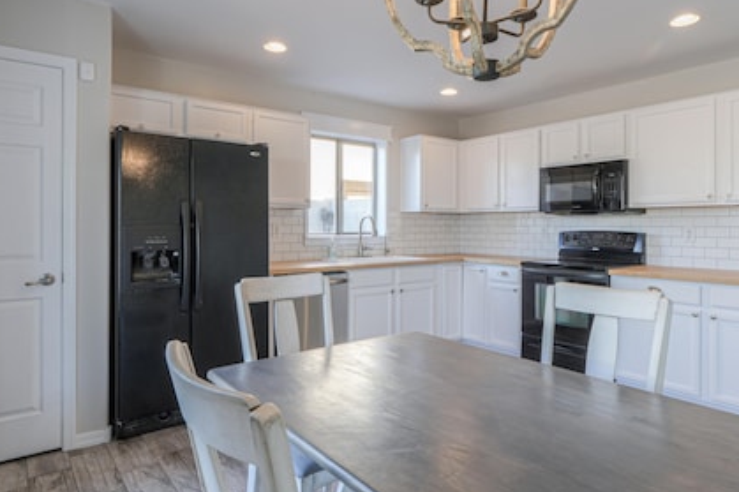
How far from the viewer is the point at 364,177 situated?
5107mm

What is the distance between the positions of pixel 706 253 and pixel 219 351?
11.5 feet

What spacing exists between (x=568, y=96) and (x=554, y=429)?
13.4 feet

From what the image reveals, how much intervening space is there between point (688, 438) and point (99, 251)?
2.82m

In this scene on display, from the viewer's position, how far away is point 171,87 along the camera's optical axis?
3.76 meters

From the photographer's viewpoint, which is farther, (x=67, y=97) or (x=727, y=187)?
(x=727, y=187)

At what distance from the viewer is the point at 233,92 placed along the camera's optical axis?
407 centimetres

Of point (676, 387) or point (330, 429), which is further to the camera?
point (676, 387)

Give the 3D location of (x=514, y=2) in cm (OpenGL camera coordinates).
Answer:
(79, 133, -269)

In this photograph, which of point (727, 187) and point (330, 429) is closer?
point (330, 429)

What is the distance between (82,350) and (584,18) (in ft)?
11.0

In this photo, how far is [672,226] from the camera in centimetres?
387

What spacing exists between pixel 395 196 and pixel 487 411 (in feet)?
13.1

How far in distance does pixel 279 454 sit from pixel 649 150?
3.90 meters

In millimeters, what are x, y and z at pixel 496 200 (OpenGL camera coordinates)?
(1247, 452, -4895)

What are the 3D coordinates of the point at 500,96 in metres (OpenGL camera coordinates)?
(1.22, 1.40, -4.63)

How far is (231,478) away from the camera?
2483 millimetres

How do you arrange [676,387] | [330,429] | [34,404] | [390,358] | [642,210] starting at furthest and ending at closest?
1. [642,210]
2. [676,387]
3. [34,404]
4. [390,358]
5. [330,429]

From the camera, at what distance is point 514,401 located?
134cm

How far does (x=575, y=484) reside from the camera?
916 millimetres

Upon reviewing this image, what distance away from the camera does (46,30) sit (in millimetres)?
2654

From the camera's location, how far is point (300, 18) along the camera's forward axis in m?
2.94

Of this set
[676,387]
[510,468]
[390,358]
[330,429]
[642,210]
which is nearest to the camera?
[510,468]
